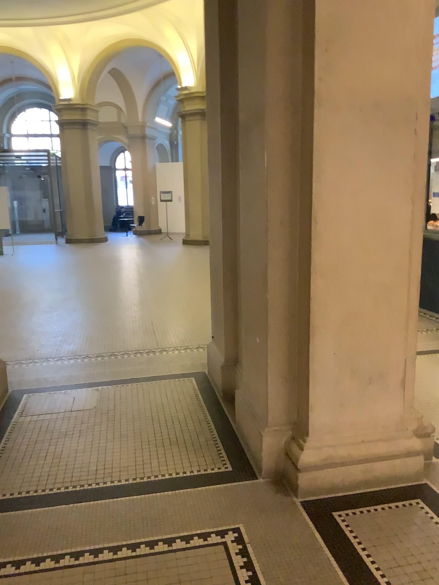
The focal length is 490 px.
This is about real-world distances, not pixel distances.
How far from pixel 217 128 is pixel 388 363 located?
2002mm

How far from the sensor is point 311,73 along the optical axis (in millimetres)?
2359

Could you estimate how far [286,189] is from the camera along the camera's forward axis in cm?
252

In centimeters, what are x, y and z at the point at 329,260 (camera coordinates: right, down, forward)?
(55, -13, 239)

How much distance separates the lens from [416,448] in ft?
8.66

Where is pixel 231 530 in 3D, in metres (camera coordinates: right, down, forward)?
(0.06, 1.13, 2.24)

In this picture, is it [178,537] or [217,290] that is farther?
[217,290]

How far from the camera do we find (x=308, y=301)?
244 cm

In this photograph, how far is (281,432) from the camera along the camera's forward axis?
8.77ft

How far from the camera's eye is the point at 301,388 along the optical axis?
2.66 m

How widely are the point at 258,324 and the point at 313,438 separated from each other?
2.26 ft

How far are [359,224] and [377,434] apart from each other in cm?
113

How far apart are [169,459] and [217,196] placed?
72.5 inches

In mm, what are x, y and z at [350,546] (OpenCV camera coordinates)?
(578, 1145, 2137)

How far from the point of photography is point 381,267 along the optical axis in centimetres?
246

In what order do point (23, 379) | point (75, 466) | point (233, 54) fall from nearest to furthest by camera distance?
1. point (75, 466)
2. point (233, 54)
3. point (23, 379)

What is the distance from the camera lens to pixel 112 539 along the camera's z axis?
2.19m

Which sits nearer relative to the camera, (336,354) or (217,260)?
(336,354)

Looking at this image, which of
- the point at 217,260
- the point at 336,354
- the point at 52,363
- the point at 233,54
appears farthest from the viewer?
the point at 52,363

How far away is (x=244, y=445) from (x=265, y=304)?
0.95 meters

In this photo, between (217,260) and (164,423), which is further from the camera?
(217,260)

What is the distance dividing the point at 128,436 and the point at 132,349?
68.6 inches

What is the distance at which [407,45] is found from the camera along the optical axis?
2.26 m
